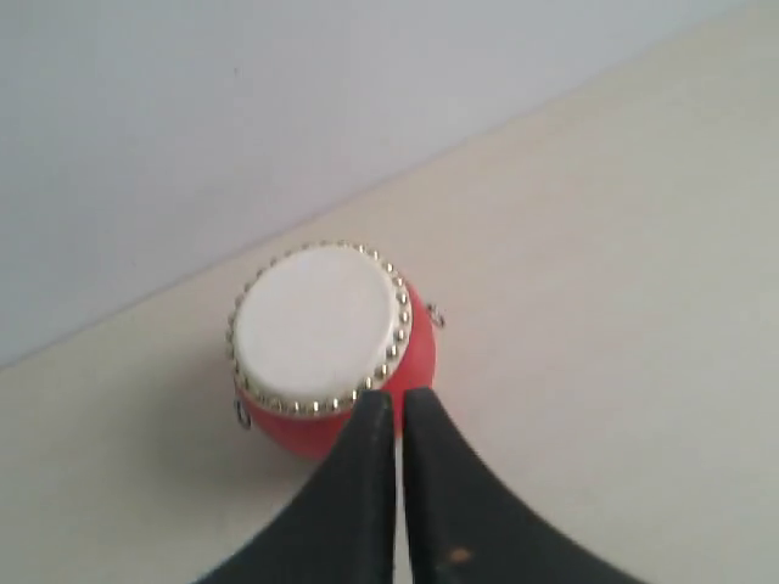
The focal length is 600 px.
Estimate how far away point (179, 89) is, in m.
0.415
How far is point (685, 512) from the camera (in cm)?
37.5
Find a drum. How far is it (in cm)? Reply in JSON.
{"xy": [329, 325], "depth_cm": 37.4}
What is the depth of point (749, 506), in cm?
36.9
